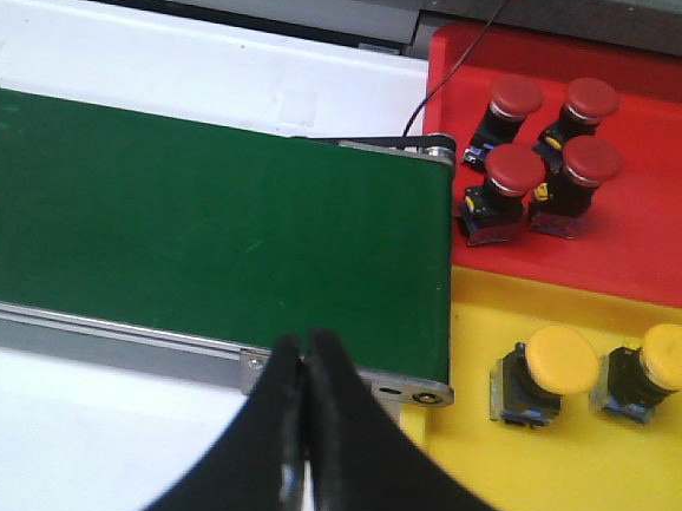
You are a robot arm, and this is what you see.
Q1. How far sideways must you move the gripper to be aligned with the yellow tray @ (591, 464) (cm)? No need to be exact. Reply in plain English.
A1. The lateral shift required before the jaws line up with the yellow tray @ (591, 464) is 17 cm to the right.

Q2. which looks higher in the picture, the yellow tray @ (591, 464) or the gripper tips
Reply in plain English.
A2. In the picture, the gripper tips appear higher than the yellow tray @ (591, 464).

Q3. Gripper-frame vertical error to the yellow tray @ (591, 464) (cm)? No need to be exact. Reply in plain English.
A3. In the gripper's own frame, the vertical correction needed to align with the yellow tray @ (591, 464) is 19 cm down.

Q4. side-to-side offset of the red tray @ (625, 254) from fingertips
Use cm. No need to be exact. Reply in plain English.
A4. The lateral offset of the red tray @ (625, 254) from the gripper fingertips is 23 cm to the right.

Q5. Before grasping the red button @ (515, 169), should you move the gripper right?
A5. Yes.

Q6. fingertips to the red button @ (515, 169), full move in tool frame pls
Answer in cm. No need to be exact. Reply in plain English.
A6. In the end effector's own frame, reaching the red button @ (515, 169) takes a move of 13 cm to the right, 3 cm down and 26 cm forward.

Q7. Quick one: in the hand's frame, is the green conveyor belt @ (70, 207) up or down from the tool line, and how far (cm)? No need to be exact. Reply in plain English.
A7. The TCP, moving up or down in the gripper's own frame to center on the green conveyor belt @ (70, 207), needs to go 4 cm down.

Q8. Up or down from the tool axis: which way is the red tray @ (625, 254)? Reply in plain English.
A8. In gripper coordinates, pointing straight at the red tray @ (625, 254) requires the gripper to move down.

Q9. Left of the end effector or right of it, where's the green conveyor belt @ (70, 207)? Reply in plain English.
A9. The lateral correction needed for the green conveyor belt @ (70, 207) is to the left.

